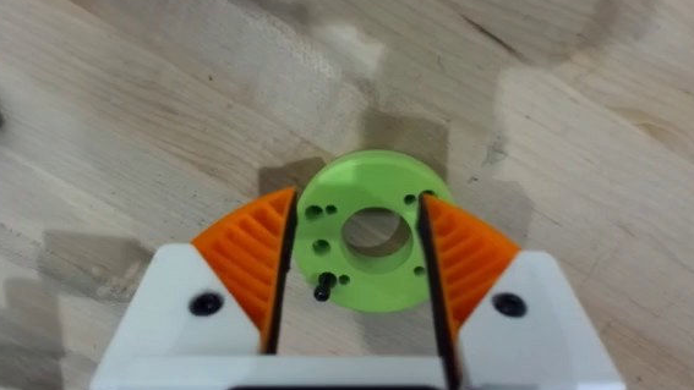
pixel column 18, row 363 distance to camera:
0.296 m
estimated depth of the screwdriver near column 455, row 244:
screwdriver not visible
